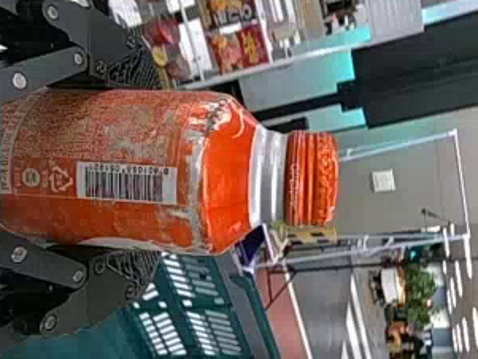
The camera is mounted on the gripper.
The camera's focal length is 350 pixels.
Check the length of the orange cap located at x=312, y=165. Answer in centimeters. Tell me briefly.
Measured end to end, the orange cap located at x=312, y=165 is approximately 3.3 centimeters.

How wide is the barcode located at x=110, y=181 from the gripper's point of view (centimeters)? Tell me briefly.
The real-world width of the barcode located at x=110, y=181 is close to 1.2 centimeters.

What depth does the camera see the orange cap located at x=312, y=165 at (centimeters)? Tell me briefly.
The z-distance from the camera to the orange cap located at x=312, y=165 is 12.4 centimeters.

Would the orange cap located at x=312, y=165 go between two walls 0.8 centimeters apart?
no

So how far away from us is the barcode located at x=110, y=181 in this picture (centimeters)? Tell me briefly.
Along the camera's viewing axis, the barcode located at x=110, y=181 is 11.4 centimeters out.

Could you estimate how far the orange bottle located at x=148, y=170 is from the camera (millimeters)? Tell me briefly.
The orange bottle located at x=148, y=170 sits 112 millimeters from the camera.

